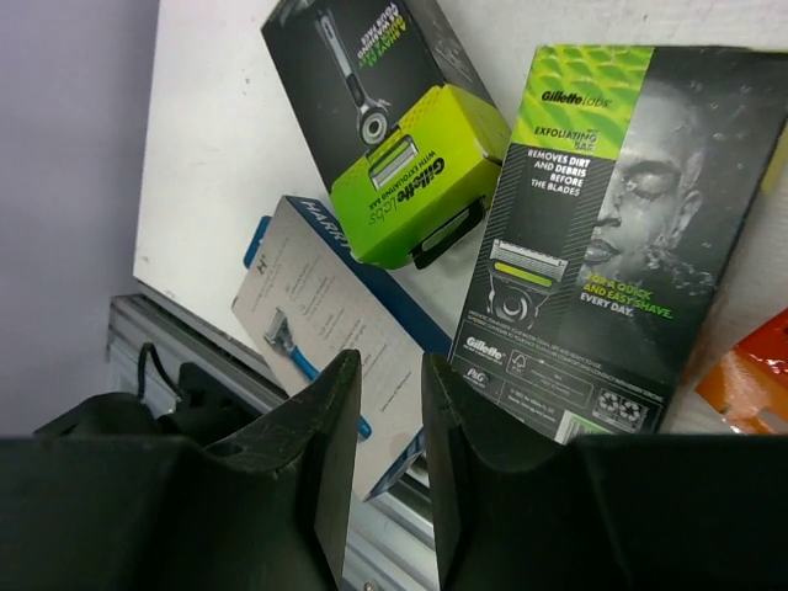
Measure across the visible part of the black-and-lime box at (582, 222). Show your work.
True span ≈ 9.4 cm
Edge pixels: (495, 198), (726, 263)
Span in pixels = √((726 − 495)² + (263 − 198)²) = 240 px
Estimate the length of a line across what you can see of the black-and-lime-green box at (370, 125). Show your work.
True span ≈ 10.8 cm
Edge pixels: (310, 151), (481, 80)
Span in pixels = √((481 − 310)² + (151 − 80)²) = 185 px
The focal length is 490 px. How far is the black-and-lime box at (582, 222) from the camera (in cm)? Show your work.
Depth = focal length × true span ÷ span in pixels = 490 × 9.4 ÷ 240 = 19.2 cm
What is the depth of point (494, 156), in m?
0.23
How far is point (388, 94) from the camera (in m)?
0.26
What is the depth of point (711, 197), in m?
0.17
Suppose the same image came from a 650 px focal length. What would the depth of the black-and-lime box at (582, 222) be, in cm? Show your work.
Depth = focal length × true span ÷ span in pixels = 650 × 9.4 ÷ 240 = 25.5 cm
